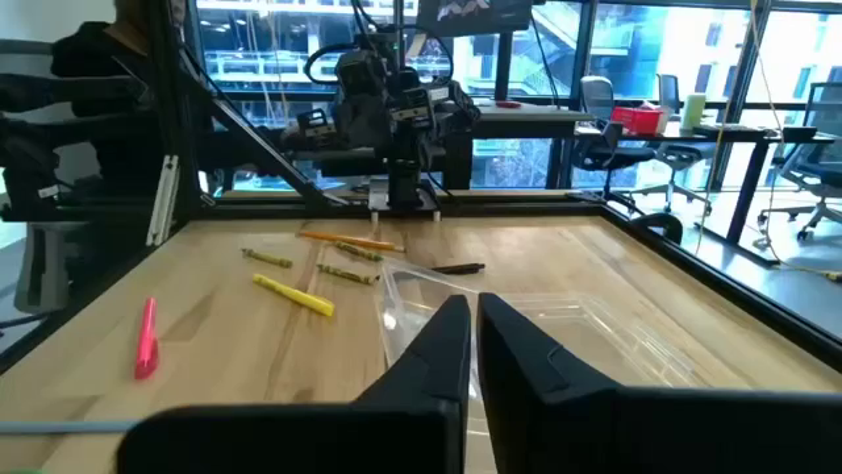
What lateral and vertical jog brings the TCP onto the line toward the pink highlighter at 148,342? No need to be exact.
Left: 26 centimetres; down: 16 centimetres.
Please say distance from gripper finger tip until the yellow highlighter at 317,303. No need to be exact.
~38 centimetres.
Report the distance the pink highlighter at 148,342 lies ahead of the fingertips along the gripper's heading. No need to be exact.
~23 centimetres.
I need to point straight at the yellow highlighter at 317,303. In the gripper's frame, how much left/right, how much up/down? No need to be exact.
Left: 13 centimetres; down: 17 centimetres.
